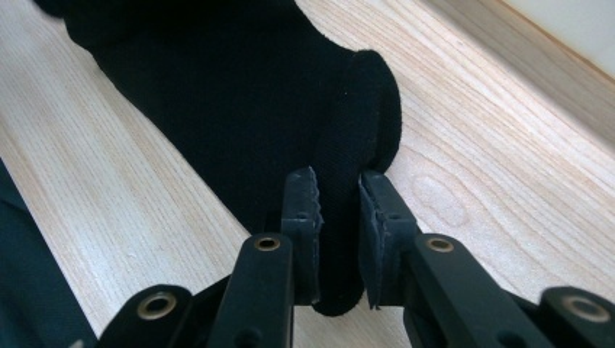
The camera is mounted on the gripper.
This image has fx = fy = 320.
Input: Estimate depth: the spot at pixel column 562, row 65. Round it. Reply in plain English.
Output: The spot at pixel column 562, row 65 has a depth from the camera of 0.13 m.
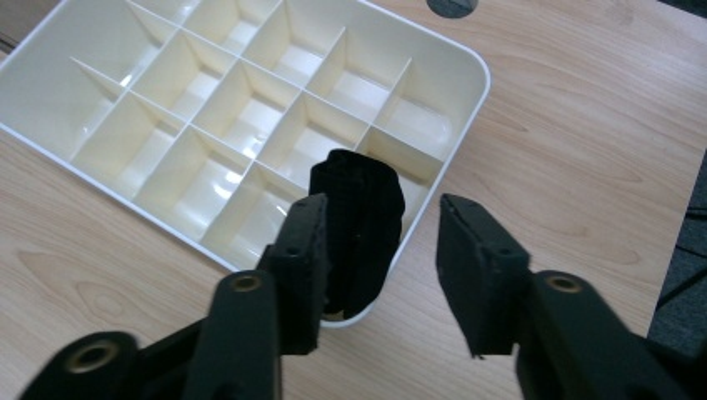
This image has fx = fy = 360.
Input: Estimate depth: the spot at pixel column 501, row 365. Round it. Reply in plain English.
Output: The spot at pixel column 501, row 365 has a depth from the camera of 0.26 m.
